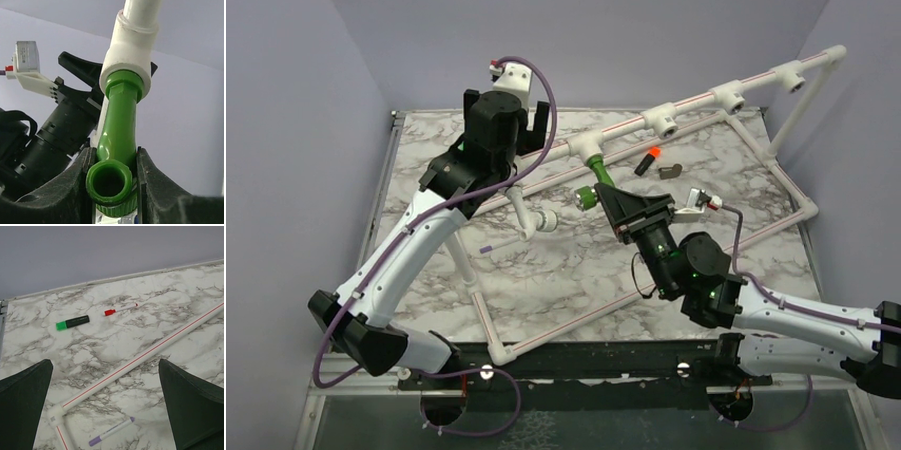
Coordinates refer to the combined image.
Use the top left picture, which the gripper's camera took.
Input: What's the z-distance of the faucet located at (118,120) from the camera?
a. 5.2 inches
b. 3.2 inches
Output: a
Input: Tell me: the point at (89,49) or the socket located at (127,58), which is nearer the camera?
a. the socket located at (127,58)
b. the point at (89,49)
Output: a
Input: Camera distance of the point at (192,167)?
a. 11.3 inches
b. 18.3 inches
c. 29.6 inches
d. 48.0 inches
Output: c
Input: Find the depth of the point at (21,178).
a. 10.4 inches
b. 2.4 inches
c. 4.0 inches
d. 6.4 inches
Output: a
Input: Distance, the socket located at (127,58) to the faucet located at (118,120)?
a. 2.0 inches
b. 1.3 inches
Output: a
